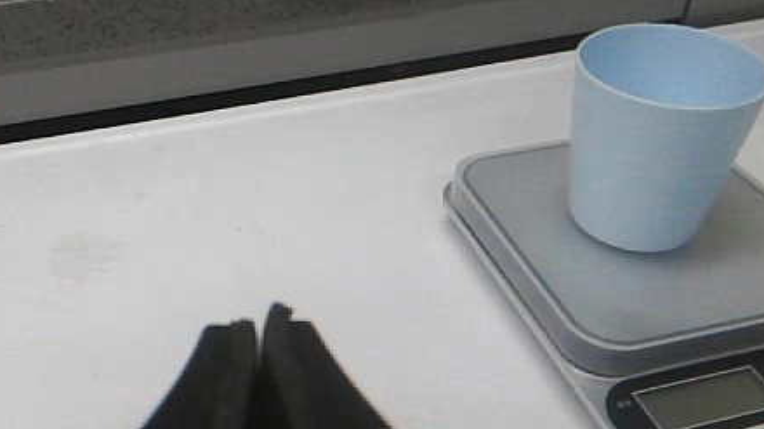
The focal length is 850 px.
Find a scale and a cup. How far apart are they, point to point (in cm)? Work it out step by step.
Scale: pixel (681, 346), depth ≈ 35.1 cm
Cup: pixel (631, 138), depth ≈ 35.4 cm
Gap in the image plane ≈ 8.8 cm
Depth gap = 35.4 - 35.1 = 0.3 cm
Straight-line distance = √(gap in the image plane² + depth gap²) = √(8.8² + 0.3²) = 8.8 cm
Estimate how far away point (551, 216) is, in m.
0.415
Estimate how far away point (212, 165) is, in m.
0.529
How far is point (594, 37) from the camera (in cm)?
38.3
